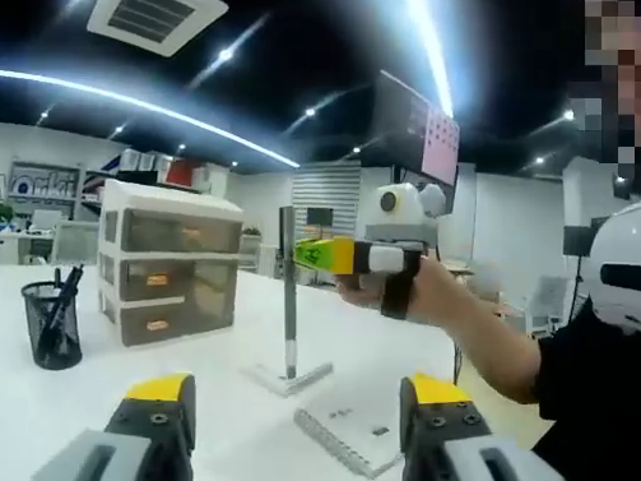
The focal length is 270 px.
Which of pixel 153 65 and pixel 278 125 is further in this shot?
pixel 278 125

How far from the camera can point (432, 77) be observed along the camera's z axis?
2375 millimetres

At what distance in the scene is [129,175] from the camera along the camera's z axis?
2463 mm

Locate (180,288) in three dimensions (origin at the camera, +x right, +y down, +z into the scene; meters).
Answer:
(-0.215, 0.074, 0.370)

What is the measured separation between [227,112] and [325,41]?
2089 millimetres

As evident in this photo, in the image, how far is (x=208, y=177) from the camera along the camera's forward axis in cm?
545.1

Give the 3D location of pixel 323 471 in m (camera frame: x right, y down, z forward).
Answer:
(0.007, 0.192, 0.164)

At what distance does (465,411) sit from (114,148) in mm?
5935

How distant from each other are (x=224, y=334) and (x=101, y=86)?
3921mm

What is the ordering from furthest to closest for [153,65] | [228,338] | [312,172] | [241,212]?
[312,172] > [153,65] > [241,212] > [228,338]

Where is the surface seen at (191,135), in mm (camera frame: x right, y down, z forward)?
(-2359, -1985, 4344)

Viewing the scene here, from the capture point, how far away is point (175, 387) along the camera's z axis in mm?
81

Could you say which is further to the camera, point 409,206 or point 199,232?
point 199,232

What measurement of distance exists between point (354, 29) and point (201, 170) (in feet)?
14.77

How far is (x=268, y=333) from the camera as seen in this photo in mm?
483

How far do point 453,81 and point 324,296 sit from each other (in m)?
2.81

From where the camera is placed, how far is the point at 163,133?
4.11 metres

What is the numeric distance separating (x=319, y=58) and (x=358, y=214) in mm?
3361

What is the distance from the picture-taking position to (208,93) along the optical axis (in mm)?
2983

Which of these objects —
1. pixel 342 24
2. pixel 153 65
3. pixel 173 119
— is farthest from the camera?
pixel 173 119

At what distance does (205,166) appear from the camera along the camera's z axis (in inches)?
213.37

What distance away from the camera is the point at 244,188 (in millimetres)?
6102

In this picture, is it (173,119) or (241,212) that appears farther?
(173,119)
